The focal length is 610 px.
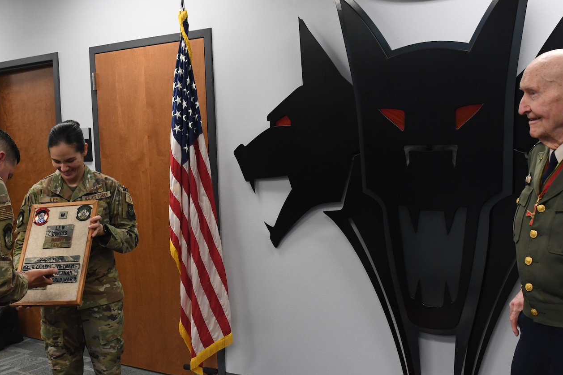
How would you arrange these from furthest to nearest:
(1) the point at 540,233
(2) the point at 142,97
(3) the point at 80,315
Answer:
(2) the point at 142,97, (3) the point at 80,315, (1) the point at 540,233

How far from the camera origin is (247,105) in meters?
3.65

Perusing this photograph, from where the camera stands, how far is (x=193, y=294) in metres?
3.55

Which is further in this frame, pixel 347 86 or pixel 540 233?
pixel 347 86

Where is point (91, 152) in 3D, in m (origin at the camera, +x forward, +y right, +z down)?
(4.35, -1.38, -0.26)

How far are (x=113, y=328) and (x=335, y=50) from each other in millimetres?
1850

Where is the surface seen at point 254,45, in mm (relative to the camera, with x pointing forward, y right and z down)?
(3604, -164, -824)

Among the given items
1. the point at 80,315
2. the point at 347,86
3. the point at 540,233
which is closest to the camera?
the point at 540,233

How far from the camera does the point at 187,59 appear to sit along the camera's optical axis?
3563 mm

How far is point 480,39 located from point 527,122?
1.43ft

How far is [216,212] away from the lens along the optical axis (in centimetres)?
366

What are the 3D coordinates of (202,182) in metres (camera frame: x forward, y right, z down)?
(3.59, -0.47, -0.03)

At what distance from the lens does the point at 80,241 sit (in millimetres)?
2580

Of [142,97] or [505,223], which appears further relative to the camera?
[142,97]

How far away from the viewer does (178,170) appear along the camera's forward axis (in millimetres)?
3524

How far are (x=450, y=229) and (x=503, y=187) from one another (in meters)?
0.33

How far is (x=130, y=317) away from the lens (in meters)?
4.18

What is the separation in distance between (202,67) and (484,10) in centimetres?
164

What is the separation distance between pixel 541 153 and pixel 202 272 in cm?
205

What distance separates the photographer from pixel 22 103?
4.85m

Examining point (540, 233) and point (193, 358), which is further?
point (193, 358)

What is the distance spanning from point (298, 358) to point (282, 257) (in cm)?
60

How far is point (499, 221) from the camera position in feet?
9.81
